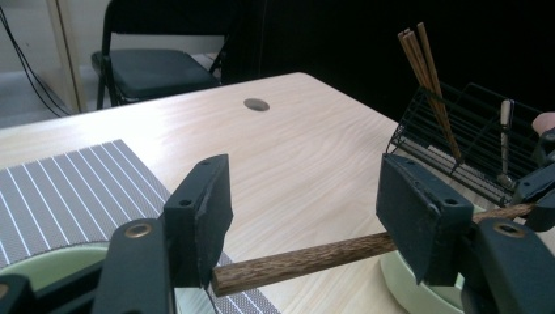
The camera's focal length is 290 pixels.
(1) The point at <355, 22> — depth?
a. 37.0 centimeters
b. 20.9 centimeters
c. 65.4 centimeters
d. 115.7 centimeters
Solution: d
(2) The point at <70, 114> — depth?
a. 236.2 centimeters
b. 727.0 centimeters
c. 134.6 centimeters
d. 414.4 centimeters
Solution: c
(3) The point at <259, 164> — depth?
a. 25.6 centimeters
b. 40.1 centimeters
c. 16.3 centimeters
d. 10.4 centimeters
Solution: b
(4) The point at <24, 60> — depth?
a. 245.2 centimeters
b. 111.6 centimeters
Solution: b
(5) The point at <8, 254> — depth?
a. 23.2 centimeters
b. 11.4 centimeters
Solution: a
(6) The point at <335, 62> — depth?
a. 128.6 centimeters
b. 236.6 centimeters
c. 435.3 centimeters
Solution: a
